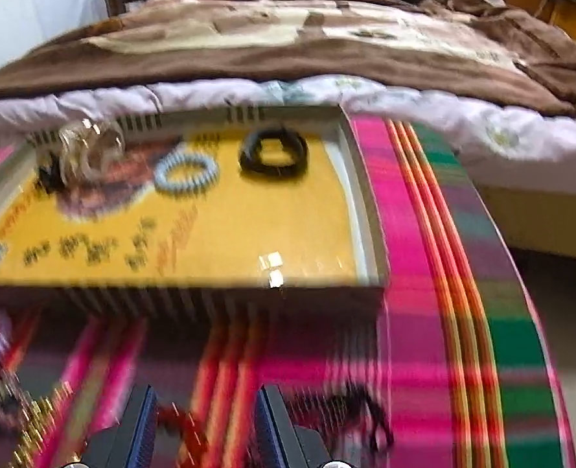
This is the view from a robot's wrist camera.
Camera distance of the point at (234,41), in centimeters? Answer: 90.2cm
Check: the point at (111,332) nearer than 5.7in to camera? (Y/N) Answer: N
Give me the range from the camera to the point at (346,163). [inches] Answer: 13.1in
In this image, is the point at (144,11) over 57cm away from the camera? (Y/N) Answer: Y
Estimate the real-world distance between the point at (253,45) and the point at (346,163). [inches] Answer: 26.5in
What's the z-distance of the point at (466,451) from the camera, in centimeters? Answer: 15.4cm
